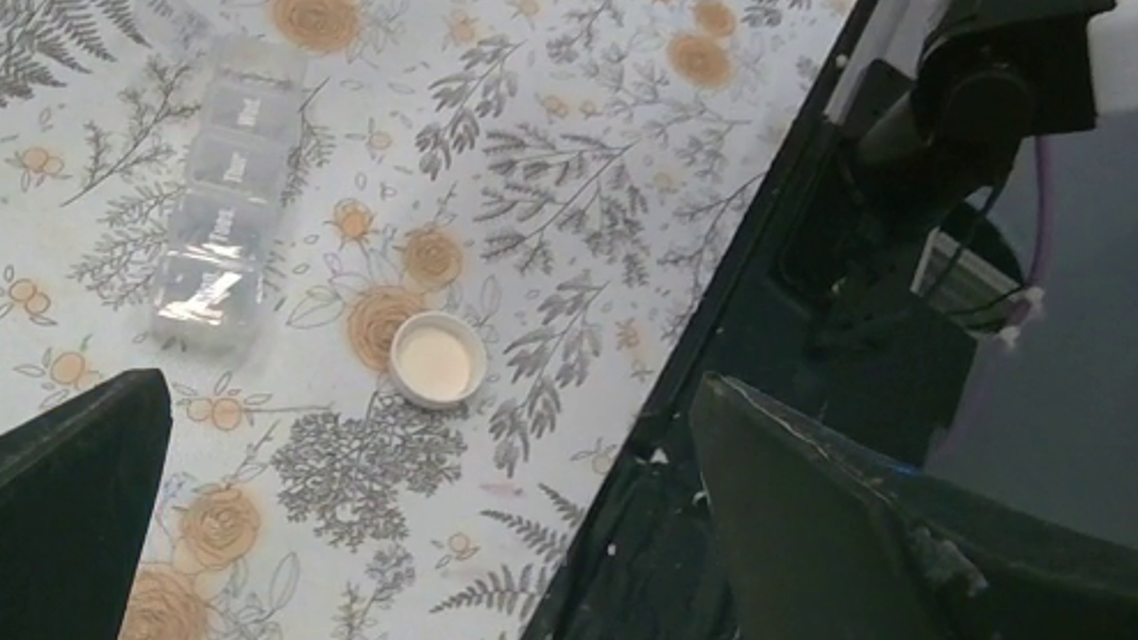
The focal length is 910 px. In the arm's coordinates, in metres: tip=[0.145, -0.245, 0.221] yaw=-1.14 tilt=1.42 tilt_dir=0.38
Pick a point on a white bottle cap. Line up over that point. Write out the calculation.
White bottle cap: pixel (441, 360)
Where the gripper would land: (267, 616)
Error right in the picture ≈ 0.062 m
Error up in the picture ≈ 0.106 m
Picture right, in the arm's axes = (cos(yaw), sin(yaw)) = (cos(-1.14), sin(-1.14)) = (0.418, -0.909)
Picture up, in the arm's axes = (-sin(yaw), cos(yaw)) = (0.909, 0.418)
Move = error right × picture right + error up × picture up = 0.062 × (0.418, -0.909) + 0.106 × (0.909, 0.418) = (0.122, -0.012) m
Goal = tip + move = (0.145, -0.245) + (0.122, -0.012) = (0.267, -0.257) m
Distance to move = √(0.122² + (-0.012)²) = 0.123 m
Lined up already (within 0.02 m)? 0.123 ≥ 0.02, so no
